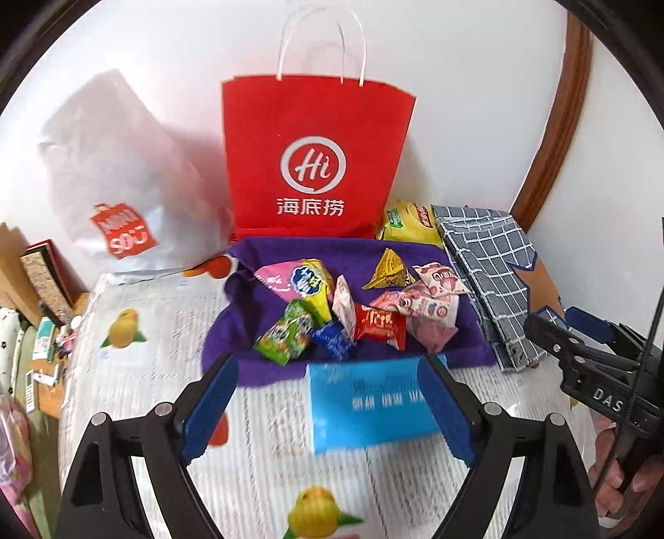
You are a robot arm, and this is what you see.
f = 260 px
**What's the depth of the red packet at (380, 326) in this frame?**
approximately 12.3 inches

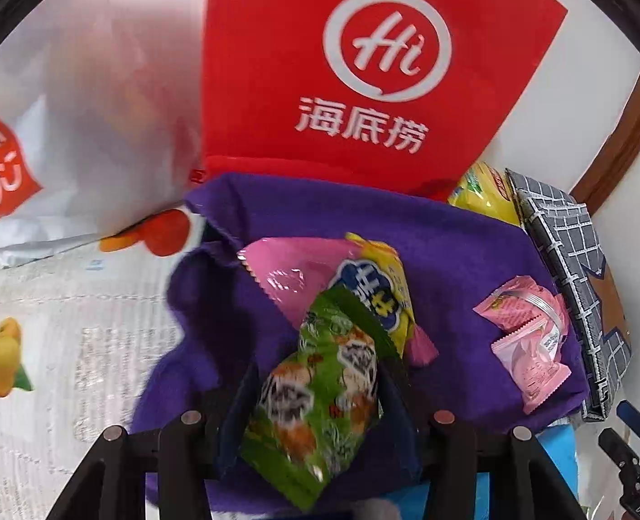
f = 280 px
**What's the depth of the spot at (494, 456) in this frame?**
approximately 2.1 inches

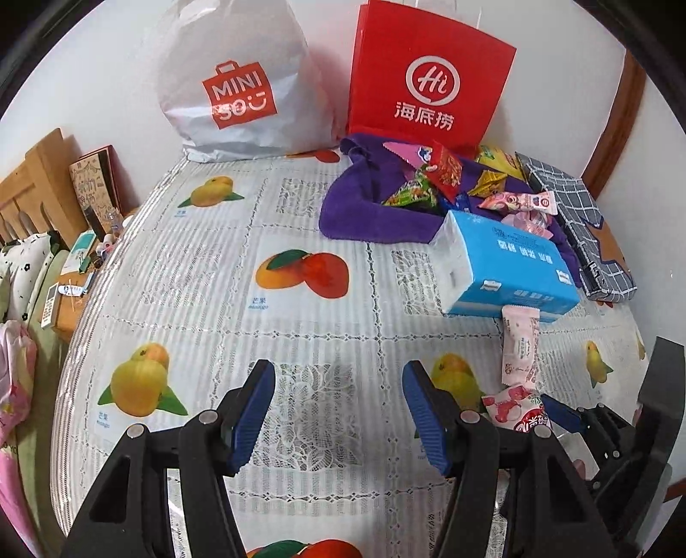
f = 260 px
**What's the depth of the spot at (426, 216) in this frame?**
approximately 9.6 inches

